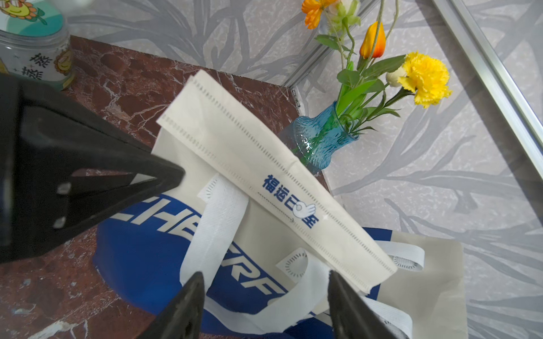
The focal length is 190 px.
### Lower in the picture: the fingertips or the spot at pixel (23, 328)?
The spot at pixel (23, 328) is lower in the picture.

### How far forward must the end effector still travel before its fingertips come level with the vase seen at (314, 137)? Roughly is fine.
0.31 m along the approach axis.

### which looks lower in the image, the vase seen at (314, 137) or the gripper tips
The gripper tips are lower in the image.

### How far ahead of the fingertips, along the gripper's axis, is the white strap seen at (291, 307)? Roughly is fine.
0.04 m from the fingertips.

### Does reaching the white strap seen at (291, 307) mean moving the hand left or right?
Easy: right.

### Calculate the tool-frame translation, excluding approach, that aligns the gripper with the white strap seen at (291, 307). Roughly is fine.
It's 0.02 m right and 0.09 m down in the gripper's frame.

